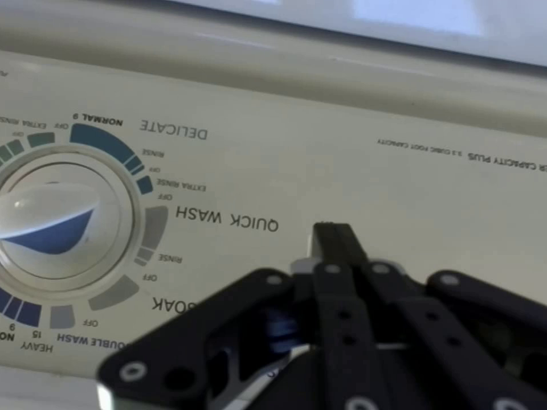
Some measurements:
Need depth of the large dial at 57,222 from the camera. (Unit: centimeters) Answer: 15.7cm.
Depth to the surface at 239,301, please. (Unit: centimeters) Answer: 10.9cm.
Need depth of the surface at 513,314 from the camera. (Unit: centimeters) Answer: 10.7cm.
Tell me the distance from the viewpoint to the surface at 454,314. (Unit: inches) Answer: 4.5in.
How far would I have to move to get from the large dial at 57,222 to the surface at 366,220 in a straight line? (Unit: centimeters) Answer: 13.5cm.
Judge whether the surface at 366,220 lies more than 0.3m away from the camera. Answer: No.
